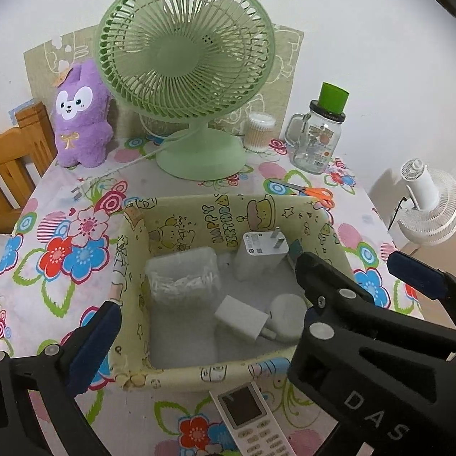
estimated width of the small white charger located at (x=239, y=318) (millimeters) ... 29
foreground pick, the yellow cartoon-print fabric basket located at (x=172, y=378) vs the upright white power adapter located at (x=261, y=255) ... yellow cartoon-print fabric basket
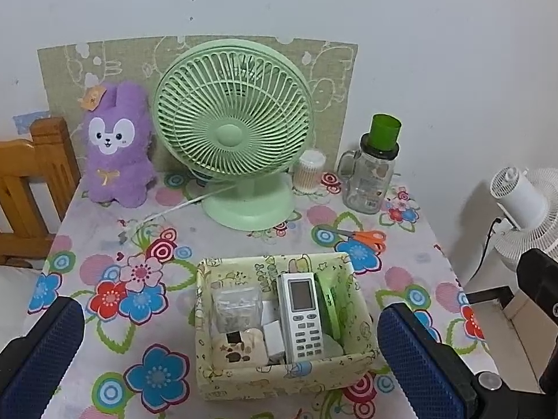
foreground pick, the purple plush rabbit located at (x=115, y=153) vs the green desk fan located at (x=233, y=130) ... green desk fan
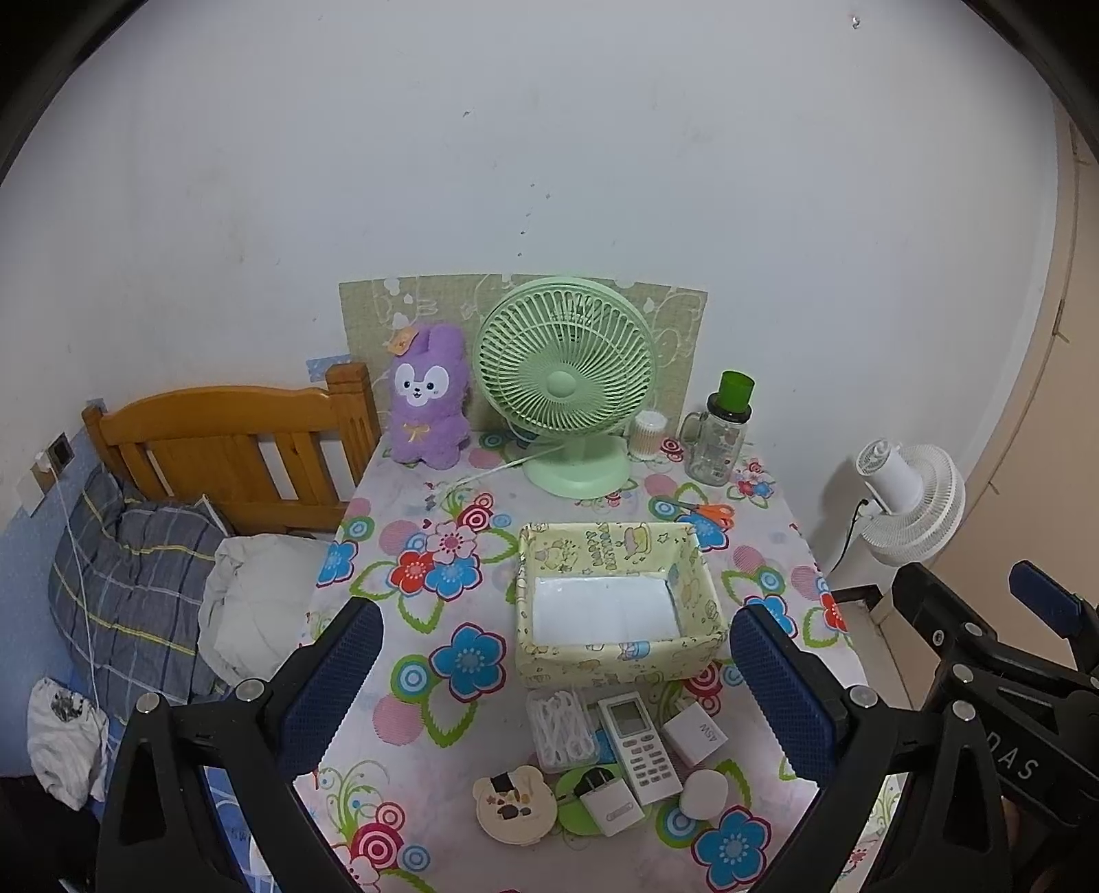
foreground pick, the floral table located at (x=425, y=720) vs the purple plush rabbit located at (x=425, y=398) ... floral table
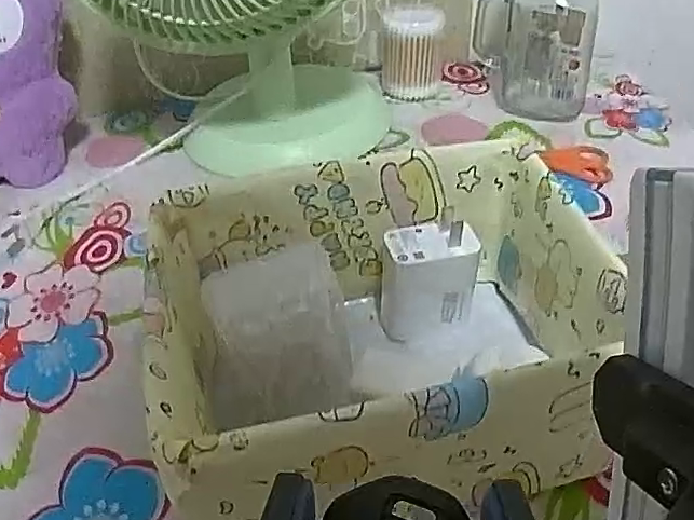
foreground pick, the yellow patterned box located at (x=383, y=442) vs the white plug adapter located at (x=433, y=275) ... yellow patterned box
